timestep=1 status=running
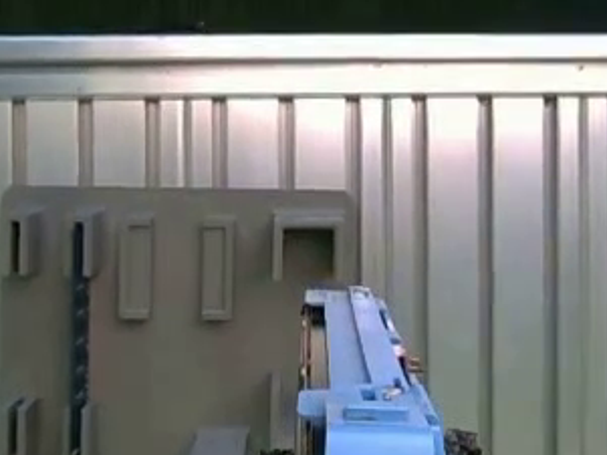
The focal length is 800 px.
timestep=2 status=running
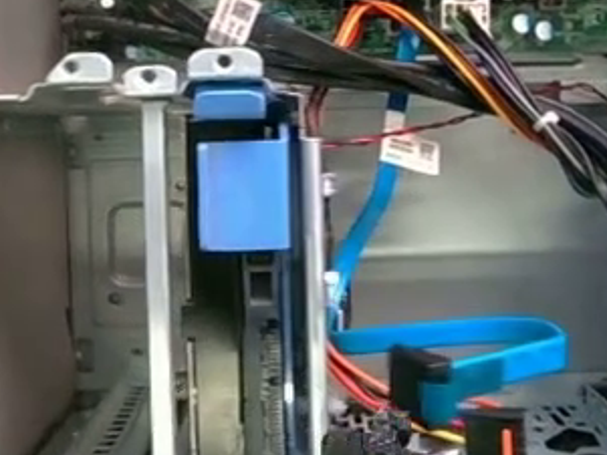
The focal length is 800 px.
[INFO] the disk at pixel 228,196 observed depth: 0.190 m
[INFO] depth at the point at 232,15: 0.252 m
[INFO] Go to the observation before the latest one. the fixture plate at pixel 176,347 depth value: 0.475 m
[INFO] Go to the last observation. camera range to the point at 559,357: 0.189 m
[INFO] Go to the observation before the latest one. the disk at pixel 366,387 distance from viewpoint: 0.174 m
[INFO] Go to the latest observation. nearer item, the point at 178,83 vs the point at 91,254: The point at 178,83
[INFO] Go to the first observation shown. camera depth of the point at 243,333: 0.475 m
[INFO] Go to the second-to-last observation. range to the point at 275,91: 0.471 m
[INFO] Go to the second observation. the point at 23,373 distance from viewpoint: 0.270 m
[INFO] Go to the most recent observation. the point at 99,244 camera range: 0.345 m
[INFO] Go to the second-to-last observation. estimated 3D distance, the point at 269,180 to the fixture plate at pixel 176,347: 0.111 m
